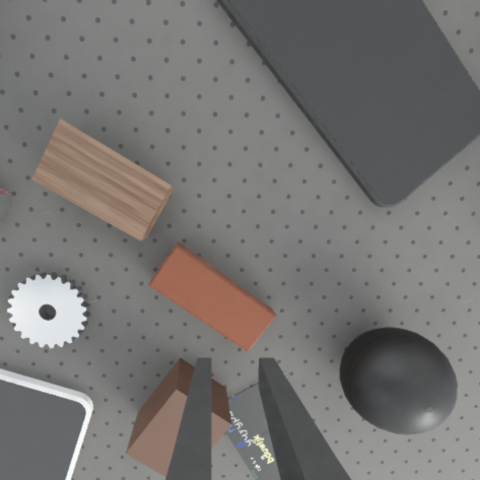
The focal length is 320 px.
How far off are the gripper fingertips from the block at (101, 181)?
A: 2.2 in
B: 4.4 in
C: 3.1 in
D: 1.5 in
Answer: B
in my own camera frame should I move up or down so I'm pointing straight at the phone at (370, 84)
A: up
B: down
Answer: A
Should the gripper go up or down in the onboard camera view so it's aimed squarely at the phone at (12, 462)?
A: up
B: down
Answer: B
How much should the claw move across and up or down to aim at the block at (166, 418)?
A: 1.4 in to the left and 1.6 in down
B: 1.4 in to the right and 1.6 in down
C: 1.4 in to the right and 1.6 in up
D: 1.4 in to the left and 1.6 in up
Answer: A
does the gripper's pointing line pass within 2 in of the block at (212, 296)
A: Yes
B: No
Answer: A
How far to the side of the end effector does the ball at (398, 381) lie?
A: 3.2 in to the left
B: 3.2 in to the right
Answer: B
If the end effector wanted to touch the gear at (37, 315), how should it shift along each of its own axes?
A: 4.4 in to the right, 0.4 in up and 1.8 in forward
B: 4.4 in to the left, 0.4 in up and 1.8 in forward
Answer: B
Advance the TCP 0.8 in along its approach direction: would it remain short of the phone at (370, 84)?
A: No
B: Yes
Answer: B
